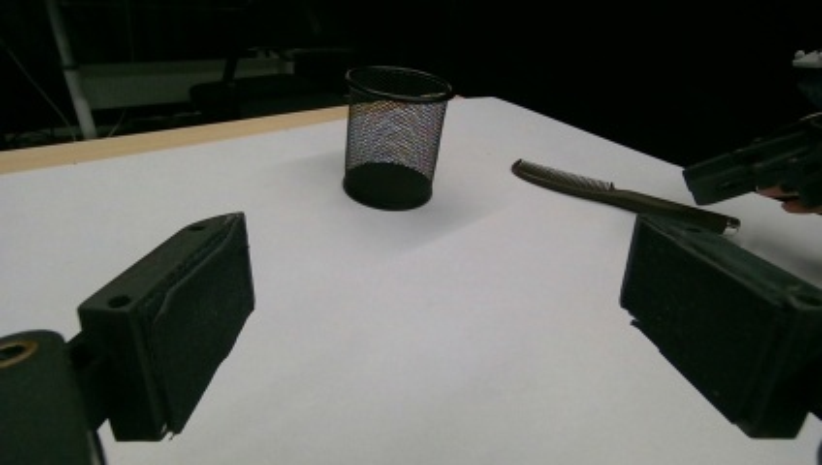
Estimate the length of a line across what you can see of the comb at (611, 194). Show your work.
Actual span ≈ 22.3 cm
Endpoints: (512, 168), (736, 229)
Apparent span = √((736 − 512)² + (229 − 168)²) = 232 px
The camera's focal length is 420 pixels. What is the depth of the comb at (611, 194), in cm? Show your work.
Depth = focal length × actual span / apparent span = 420 × 22.3 / 232 = 40.4 cm
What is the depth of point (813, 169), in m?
0.307
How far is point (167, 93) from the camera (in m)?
1.532
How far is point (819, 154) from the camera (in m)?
0.306
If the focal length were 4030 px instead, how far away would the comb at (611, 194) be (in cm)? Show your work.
Depth = focal length × actual span / apparent span = 4030 × 22.3 / 232 = 387.4 cm
